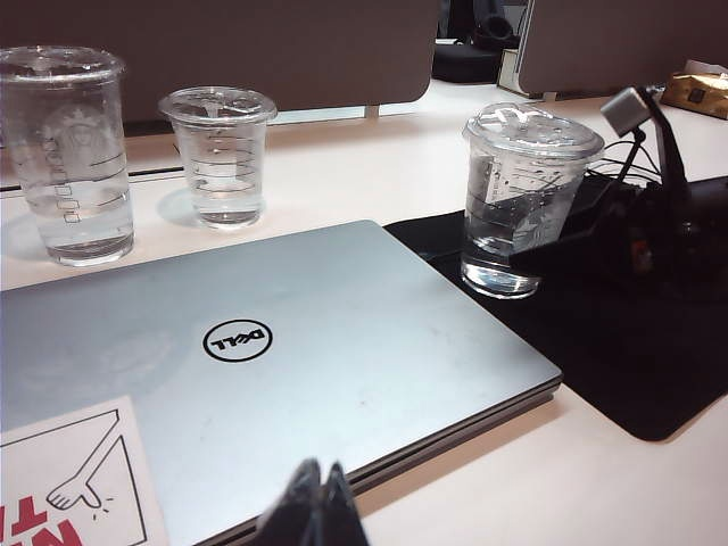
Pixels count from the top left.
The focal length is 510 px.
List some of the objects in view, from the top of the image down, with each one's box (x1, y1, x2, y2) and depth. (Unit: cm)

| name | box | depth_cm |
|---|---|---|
| black headphones | [472, 15, 519, 50] | 113.0 |
| gold foil package | [661, 73, 728, 119] | 100.4 |
| black desk mat | [387, 212, 728, 440] | 34.8 |
| silver laptop | [1, 221, 561, 546] | 29.3 |
| white paper sign | [0, 398, 168, 546] | 22.6 |

